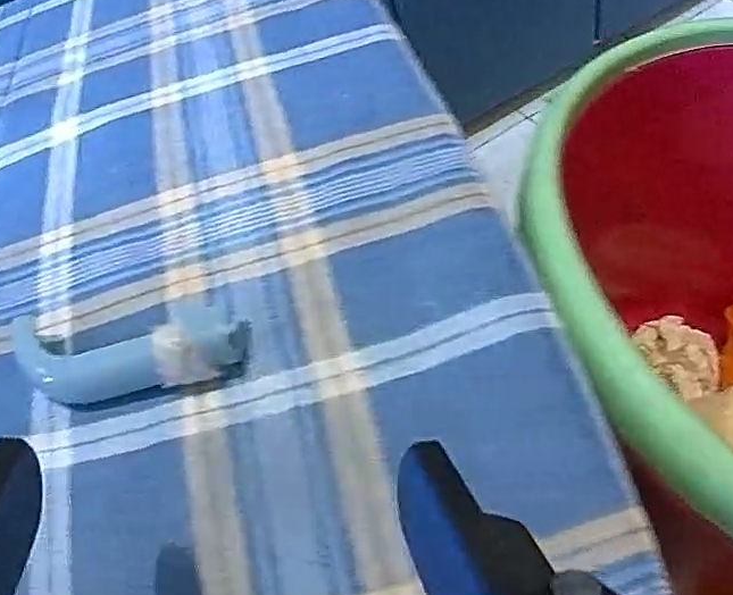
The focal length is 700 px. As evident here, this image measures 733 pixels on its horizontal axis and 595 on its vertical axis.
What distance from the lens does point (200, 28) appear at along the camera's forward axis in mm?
311

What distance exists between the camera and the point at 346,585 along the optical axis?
0.155 m

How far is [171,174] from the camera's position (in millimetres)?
248

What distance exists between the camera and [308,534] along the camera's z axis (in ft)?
0.537

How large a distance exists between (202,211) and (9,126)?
13.2 cm

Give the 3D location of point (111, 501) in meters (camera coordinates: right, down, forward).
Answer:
(-0.067, 0.056, 0.174)

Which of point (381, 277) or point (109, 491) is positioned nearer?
point (109, 491)

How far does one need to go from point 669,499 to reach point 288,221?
0.485 ft

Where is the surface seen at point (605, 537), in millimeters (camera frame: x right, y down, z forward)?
(59, 56, 153)

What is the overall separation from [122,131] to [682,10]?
119.1 centimetres

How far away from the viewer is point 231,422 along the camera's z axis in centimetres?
18.5

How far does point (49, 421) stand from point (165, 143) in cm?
12.1

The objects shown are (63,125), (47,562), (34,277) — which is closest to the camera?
(47,562)

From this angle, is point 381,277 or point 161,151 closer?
point 381,277

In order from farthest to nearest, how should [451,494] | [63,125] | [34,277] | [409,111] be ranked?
[63,125] > [409,111] > [34,277] > [451,494]

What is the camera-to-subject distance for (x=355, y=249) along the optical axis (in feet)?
0.704

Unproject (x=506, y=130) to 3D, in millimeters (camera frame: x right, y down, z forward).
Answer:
(217, -248, 1021)

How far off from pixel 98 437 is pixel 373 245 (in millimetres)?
101

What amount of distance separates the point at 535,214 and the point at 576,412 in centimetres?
7.6

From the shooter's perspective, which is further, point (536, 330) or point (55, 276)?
point (55, 276)

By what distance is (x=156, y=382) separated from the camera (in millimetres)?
188

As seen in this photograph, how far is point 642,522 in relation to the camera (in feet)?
0.507

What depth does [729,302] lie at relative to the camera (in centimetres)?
41.1
